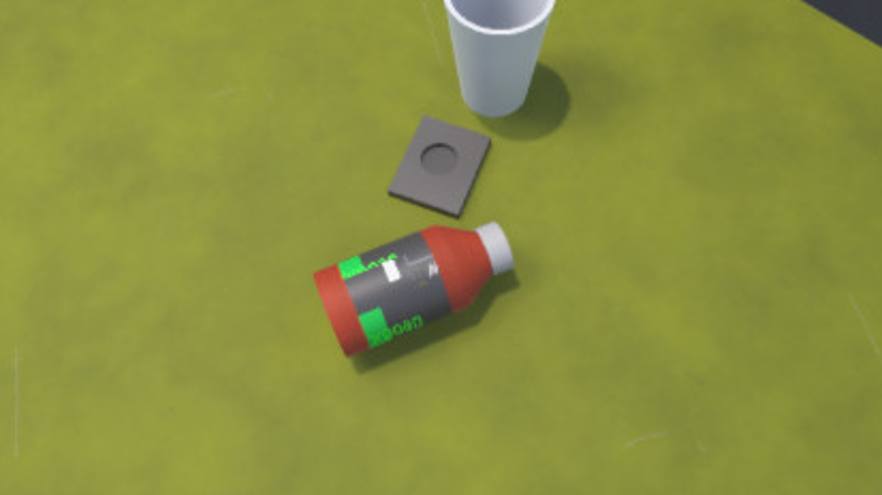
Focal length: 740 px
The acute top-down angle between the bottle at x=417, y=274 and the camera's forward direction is 72 deg.
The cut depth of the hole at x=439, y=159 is 5 mm.
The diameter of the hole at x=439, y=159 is 25 mm.
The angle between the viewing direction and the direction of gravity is 23 deg.
